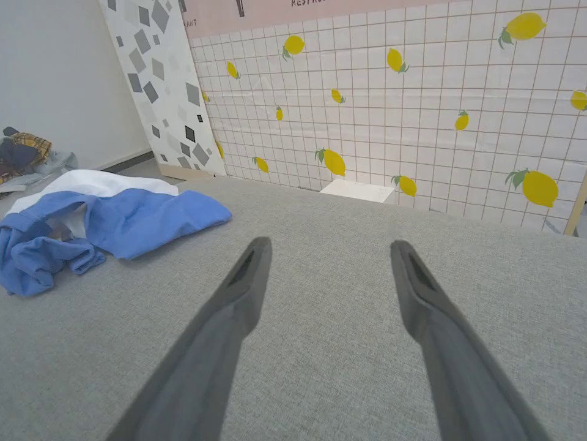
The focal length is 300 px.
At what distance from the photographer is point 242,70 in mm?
1066

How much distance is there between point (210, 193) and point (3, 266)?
281 millimetres

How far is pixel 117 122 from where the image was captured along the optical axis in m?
1.952

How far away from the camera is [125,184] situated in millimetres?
434

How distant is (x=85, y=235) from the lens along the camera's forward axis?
1.310ft

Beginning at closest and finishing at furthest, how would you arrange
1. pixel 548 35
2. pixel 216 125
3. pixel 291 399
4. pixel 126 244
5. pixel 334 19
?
pixel 291 399
pixel 126 244
pixel 548 35
pixel 334 19
pixel 216 125

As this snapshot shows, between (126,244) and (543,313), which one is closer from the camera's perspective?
(543,313)

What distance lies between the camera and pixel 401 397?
18.4 centimetres

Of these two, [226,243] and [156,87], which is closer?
[226,243]

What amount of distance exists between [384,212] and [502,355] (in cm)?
22.9

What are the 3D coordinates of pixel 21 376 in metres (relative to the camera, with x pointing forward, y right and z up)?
(0.261, -0.229, -0.132)

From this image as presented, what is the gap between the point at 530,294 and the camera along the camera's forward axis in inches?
9.22

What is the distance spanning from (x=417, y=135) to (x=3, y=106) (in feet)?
6.411

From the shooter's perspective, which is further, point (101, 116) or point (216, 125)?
point (101, 116)

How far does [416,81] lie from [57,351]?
2.801ft

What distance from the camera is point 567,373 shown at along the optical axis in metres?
0.175

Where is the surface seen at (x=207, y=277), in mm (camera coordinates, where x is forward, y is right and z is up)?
(323, -89, -59)

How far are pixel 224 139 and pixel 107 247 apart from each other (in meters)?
1.000

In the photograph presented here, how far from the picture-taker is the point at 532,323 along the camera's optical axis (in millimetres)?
210

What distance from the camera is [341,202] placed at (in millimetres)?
439

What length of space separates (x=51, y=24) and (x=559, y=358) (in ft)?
7.536

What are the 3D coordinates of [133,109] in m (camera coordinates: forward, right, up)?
(1.991, -1.018, 0.706)

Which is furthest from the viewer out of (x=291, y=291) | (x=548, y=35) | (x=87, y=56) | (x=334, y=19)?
(x=87, y=56)
